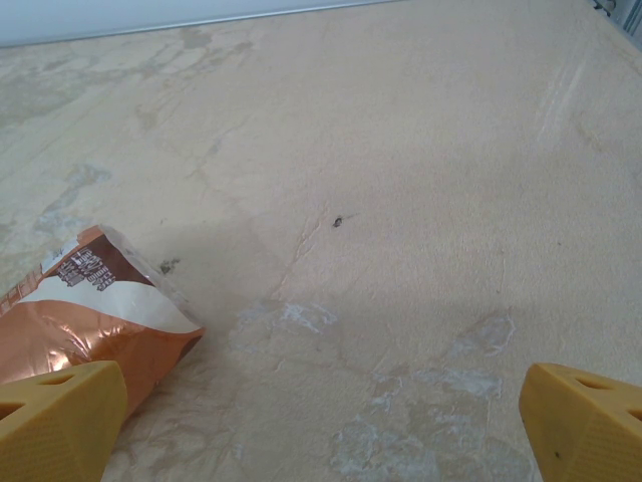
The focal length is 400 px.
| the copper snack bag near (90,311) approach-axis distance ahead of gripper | 2.5 cm |
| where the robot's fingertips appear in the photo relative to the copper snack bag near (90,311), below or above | below |
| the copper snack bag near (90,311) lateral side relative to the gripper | left |
